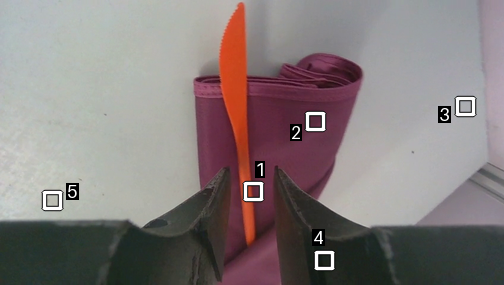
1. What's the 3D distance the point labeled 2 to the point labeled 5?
16.0 centimetres.
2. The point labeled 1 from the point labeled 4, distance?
13.2 centimetres.
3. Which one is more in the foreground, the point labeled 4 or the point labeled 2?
The point labeled 4.
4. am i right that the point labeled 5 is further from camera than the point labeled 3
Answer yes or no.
No.
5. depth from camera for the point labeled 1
18.0 centimetres.
